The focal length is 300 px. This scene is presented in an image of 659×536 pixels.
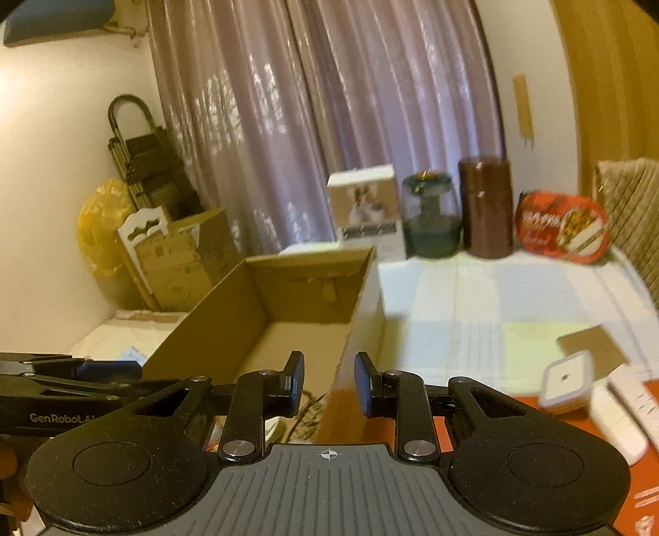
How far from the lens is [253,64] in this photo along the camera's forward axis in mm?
1281

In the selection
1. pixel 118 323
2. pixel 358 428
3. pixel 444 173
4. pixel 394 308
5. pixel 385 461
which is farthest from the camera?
pixel 118 323

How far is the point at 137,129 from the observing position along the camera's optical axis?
149.3cm

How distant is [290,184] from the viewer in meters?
1.627

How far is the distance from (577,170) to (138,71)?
234.3 centimetres

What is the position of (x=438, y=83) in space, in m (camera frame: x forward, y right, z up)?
(1.084, 0.480, 0.890)

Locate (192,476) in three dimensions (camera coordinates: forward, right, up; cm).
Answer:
(4.5, -2.5, -3.6)

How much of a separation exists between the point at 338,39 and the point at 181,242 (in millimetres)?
1161

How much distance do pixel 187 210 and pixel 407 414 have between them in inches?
80.64

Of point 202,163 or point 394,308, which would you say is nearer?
point 394,308

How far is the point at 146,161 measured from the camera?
1522 mm

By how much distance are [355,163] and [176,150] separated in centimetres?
122.4

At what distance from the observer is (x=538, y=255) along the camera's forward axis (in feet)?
1.687

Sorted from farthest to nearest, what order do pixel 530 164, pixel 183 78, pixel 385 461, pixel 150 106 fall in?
pixel 150 106
pixel 183 78
pixel 530 164
pixel 385 461

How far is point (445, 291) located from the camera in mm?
503

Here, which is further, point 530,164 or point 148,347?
point 148,347

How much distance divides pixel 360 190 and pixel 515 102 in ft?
2.459

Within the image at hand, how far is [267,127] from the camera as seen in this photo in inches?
57.69

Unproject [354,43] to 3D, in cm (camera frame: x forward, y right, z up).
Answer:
(111.8, 11.7, 113.8)

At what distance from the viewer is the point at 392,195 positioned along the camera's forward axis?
55.6 centimetres

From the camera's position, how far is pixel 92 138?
3.933ft

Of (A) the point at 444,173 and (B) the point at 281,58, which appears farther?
(B) the point at 281,58

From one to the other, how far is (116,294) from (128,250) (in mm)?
426
